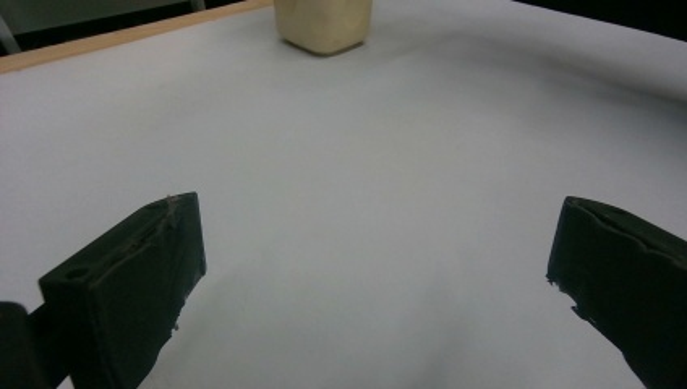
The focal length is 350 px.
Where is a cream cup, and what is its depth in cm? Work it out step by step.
Position in the image: (324, 25)
Edge pixels: (277, 28), (368, 28)
Size in pixels = 368 - 277 = 91 px
Actual size ≈ 9.5 cm
Depth = focal length · actual size / size in pixels = 350 · 9.5 / 91 = 36.5 cm
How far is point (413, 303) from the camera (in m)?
0.166
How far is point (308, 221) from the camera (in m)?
0.199
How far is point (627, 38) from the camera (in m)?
0.462
